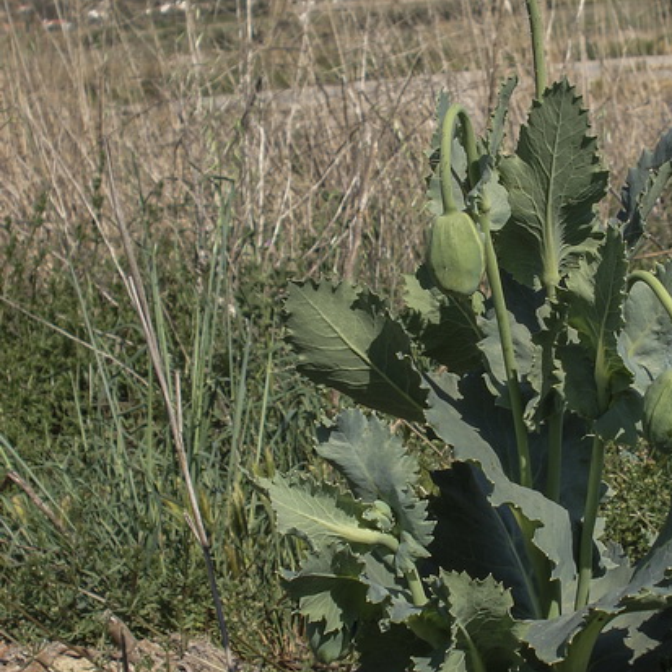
### How far back from the lens is the long green stem at [549, 282]?
72.2 centimeters

### Measure the curved stem at [508, 349] to point [528, 226], straight line.
5.3 centimeters

### Give me the depth of the curved stem at [508, 349].
70.8 centimeters

### Compute the depth of the wavy-edged leaf at [497, 477] in camera coordinates.
69.6 centimeters

### How far does the camera sit from point [514, 202]?
71.1 centimeters

